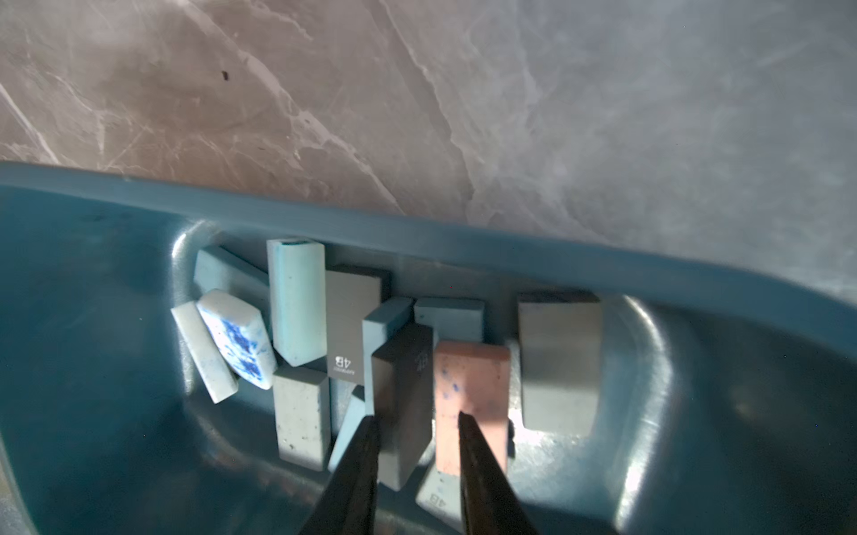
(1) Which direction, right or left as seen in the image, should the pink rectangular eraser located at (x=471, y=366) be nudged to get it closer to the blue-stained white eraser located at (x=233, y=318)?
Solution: Left.
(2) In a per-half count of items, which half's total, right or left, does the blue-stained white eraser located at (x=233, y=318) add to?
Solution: Left.
